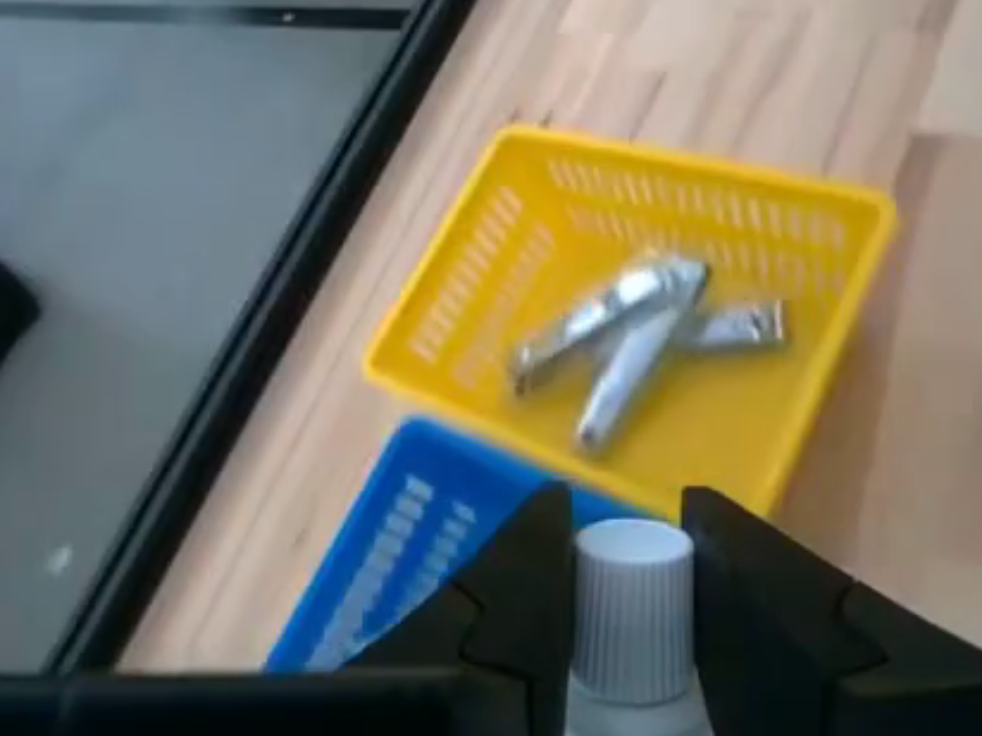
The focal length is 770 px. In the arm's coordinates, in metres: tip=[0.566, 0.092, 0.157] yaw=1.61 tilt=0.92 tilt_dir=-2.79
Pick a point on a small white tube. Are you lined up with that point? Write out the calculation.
Small white tube: at (635, 649)
Spot straight below the gripper: (631, 527)
Gap right in the picture ~ 0.004 m
Gap up in the picture ~ -0.020 m
Picture right, in the arm's axes = (cos(yaw), sin(yaw)) = (cos(1.61), sin(1.61)) = (-0.039, 0.999)
Picture up, in the arm's axes = (-sin(yaw), cos(yaw)) = (-0.999, -0.039)
Move = gap right * picture right + gap up * picture up = 0.004 * (-0.039, 0.999) + (-0.020) * (-0.999, -0.039) = (0.020, 0.005) m
Target = tip + move = (0.566, 0.092) + (0.020, 0.005) = (0.586, 0.097) m
Length of the move = sqrt(0.020**2 + 0.005**2) = 0.021 m
Lined up (within 0.02 m)? 0.021 >= 0.02, so no
